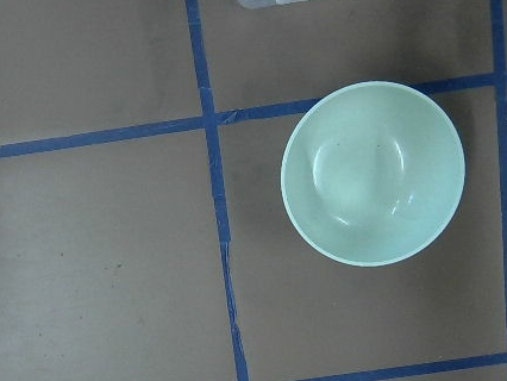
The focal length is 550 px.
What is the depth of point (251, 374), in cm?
49.4
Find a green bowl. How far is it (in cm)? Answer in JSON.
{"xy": [374, 160], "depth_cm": 45.6}
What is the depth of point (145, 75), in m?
0.450
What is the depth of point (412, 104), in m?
0.407
